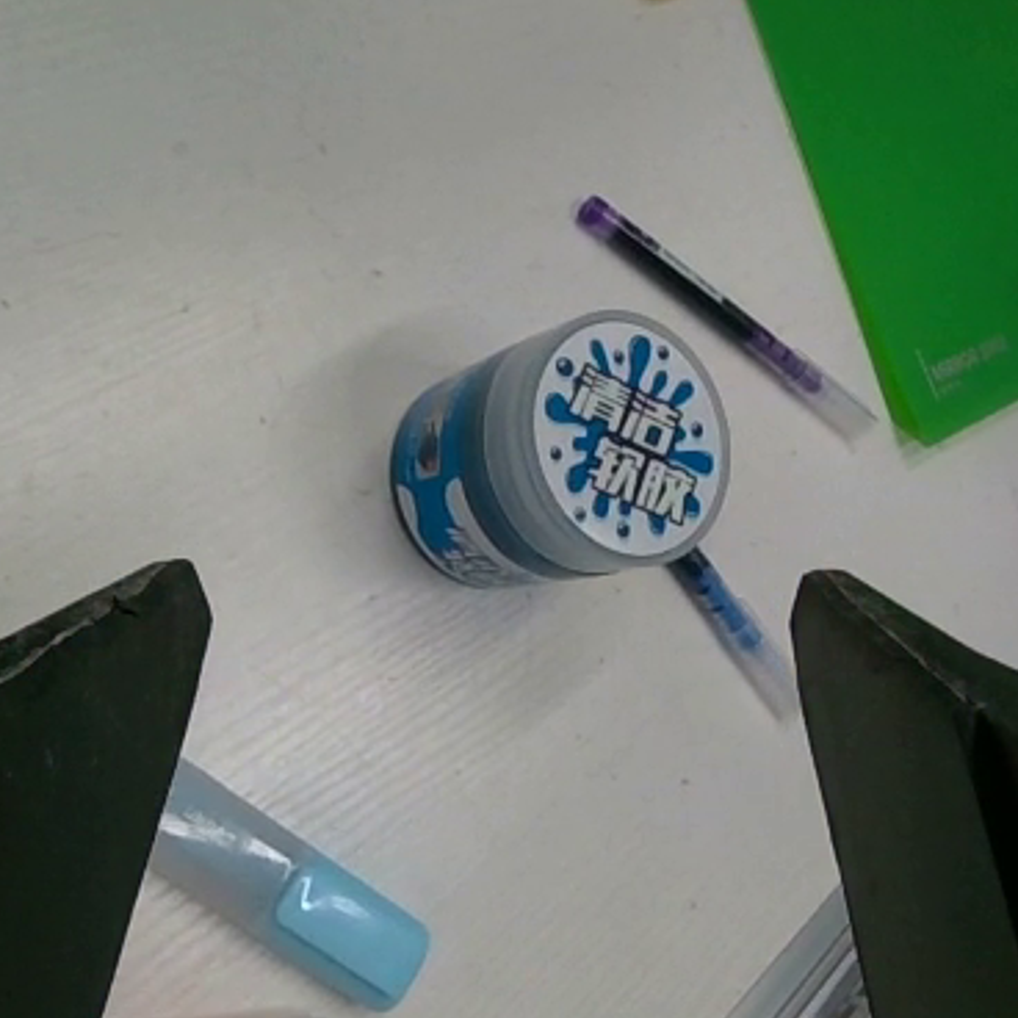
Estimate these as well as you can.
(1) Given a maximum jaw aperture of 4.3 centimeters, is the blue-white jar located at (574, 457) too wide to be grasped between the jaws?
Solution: Yes
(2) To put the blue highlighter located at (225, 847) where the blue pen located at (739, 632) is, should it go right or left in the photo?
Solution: right
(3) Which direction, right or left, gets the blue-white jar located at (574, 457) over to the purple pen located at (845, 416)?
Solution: right
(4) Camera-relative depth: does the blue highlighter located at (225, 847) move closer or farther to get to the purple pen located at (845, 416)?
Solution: farther
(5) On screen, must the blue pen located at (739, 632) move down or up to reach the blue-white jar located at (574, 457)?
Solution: up
